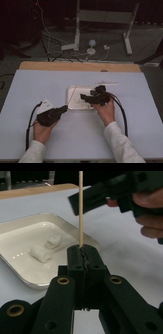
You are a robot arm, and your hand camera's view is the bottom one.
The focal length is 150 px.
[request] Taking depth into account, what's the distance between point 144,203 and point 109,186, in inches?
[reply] 1.9
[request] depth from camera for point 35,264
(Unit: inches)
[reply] 8.4
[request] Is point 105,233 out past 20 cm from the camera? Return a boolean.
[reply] True
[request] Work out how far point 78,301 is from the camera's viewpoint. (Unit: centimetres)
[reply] 8.1
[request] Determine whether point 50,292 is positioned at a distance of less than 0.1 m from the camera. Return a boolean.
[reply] True
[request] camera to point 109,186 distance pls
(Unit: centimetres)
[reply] 15.3
